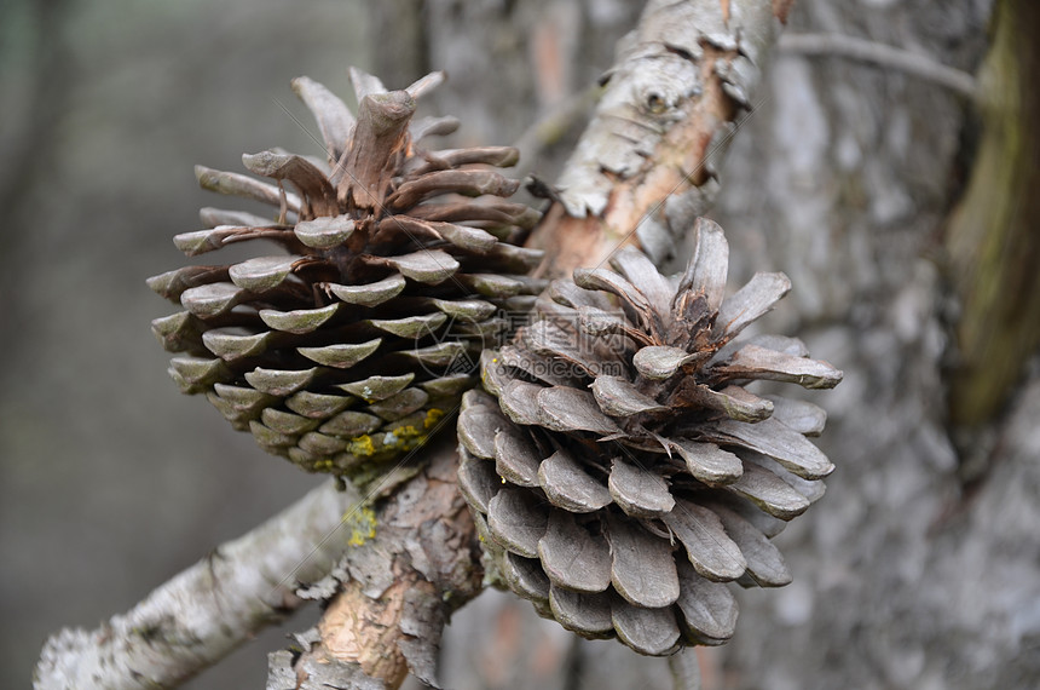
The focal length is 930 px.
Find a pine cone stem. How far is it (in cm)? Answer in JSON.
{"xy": [375, 148], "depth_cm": 16.8}
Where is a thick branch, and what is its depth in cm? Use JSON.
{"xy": [393, 590], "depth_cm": 17.7}
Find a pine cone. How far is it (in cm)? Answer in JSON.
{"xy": [643, 448], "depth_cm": 16.0}
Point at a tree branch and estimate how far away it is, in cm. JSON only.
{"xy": [204, 604], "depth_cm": 19.4}
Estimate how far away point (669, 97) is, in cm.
19.4
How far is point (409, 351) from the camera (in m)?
0.166
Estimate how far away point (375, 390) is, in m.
0.164
